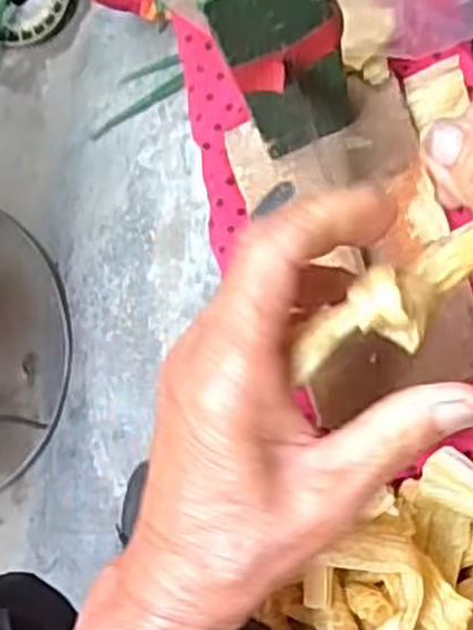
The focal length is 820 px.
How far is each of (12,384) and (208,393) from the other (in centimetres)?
70.9

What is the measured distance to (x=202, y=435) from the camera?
0.771 ft

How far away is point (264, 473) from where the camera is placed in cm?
23.5

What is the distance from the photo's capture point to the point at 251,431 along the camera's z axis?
0.755ft

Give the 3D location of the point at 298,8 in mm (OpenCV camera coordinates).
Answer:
(20, -91, 278)

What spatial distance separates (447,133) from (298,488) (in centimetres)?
12.6

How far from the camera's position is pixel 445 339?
1.116 feet

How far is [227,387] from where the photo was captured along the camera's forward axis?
0.23m

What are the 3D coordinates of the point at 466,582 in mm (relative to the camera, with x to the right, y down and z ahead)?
(105, 121, 349)

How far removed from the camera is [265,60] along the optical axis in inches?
11.73

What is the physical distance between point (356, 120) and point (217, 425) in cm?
18.1

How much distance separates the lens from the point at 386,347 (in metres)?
0.34

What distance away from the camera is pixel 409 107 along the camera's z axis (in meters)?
0.37

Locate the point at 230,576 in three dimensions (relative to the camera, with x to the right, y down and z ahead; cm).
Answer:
(-0.2, 7.7, 23.4)

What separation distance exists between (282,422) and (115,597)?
0.08m

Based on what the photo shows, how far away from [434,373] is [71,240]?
2.023 ft

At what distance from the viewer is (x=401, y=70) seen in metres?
0.38
